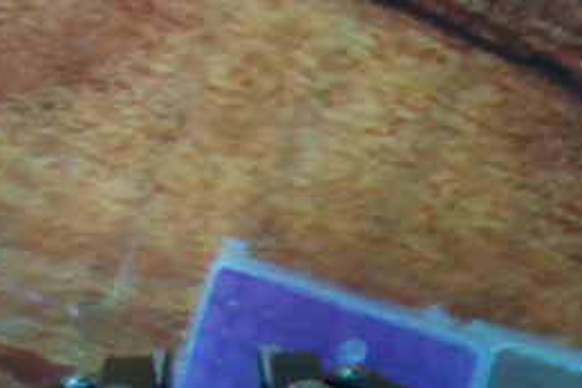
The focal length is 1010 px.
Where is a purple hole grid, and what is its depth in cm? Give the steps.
Position in the image: (258, 312)
Edges: (192, 335), (454, 341)
Span in the image = √((454 − 192)² + (341 − 335)²) = 262 px
Physical span ≈ 7.5 cm
Distance = focal length × physical span / span in the image = 1010 × 7.5 / 262 = 28.9 cm
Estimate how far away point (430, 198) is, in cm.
33.5
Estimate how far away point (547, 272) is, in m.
0.334
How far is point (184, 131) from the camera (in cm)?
33.6
